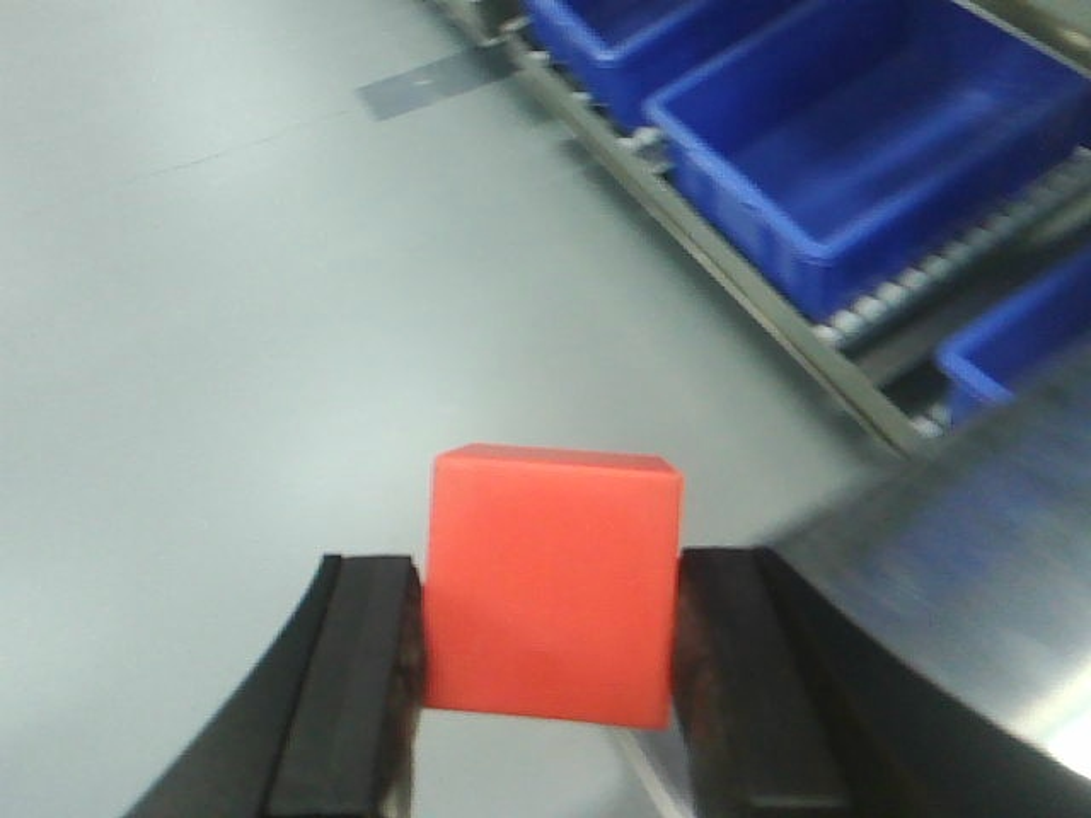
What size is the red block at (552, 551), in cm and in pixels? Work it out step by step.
True span ≈ 3.7 cm
Edge pixels: (541, 716), (560, 450)
Apparent span = √((560 − 541)² + (716 − 450)²) = 267 px
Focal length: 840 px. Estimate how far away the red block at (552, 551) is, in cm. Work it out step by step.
Distance = focal length × true span / apparent span = 840 × 3.7 / 267 = 11.6 cm
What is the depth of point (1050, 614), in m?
0.282
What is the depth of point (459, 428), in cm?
121.4
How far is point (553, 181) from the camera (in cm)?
142.9
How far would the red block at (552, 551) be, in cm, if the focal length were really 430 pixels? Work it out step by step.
Distance = focal length × true span / apparent span = 430 × 3.7 / 267 = 6.0 cm
